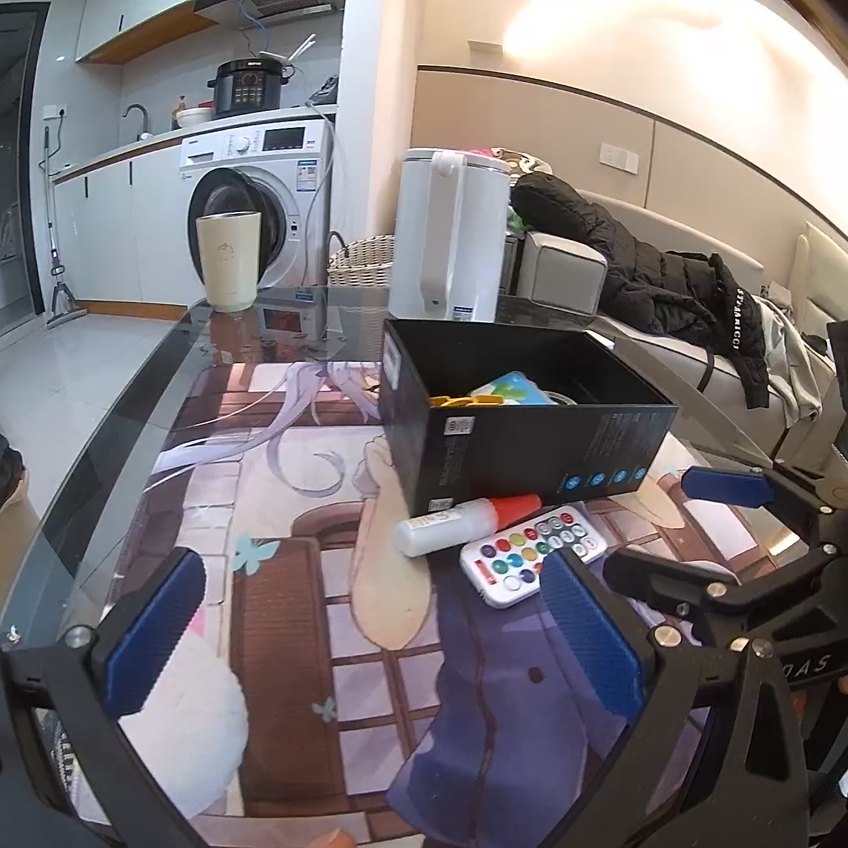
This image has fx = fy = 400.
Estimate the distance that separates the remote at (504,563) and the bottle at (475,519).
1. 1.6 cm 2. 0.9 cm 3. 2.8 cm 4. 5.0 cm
3
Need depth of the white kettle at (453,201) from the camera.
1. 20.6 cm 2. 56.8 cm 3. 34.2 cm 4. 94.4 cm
3
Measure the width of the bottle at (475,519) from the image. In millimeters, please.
20 mm.
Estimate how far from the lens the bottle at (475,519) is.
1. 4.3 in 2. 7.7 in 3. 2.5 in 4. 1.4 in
2
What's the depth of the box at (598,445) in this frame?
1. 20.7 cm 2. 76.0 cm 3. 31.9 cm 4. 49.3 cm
1
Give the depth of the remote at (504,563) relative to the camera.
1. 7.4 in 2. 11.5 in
1
